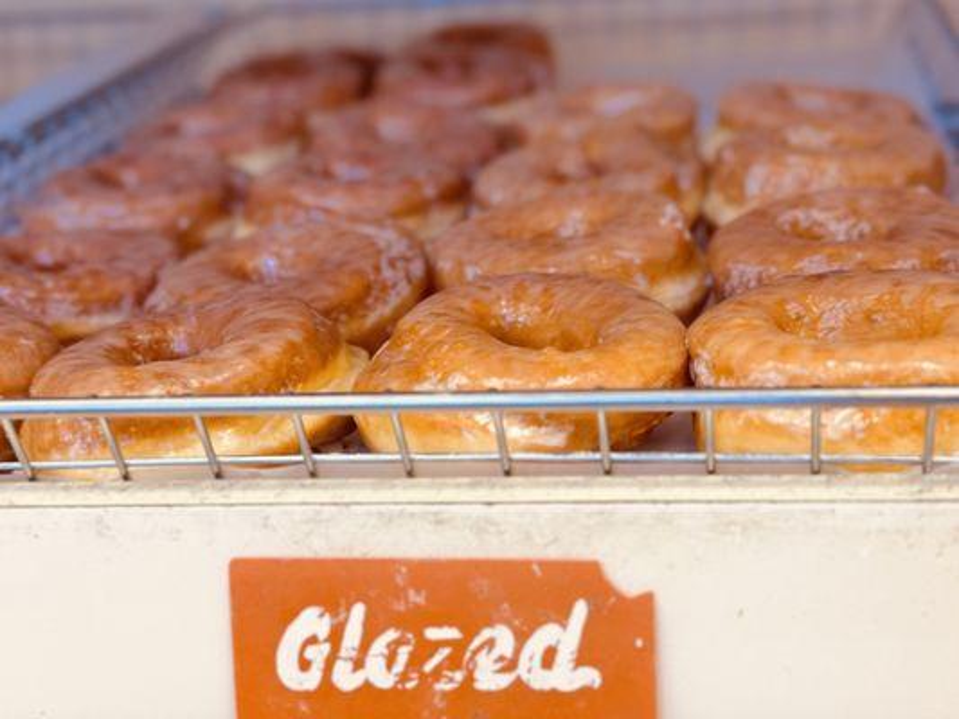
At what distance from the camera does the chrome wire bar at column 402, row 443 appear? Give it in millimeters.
483
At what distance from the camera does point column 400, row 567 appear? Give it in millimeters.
482
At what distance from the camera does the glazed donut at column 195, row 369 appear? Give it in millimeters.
531
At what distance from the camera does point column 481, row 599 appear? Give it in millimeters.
480
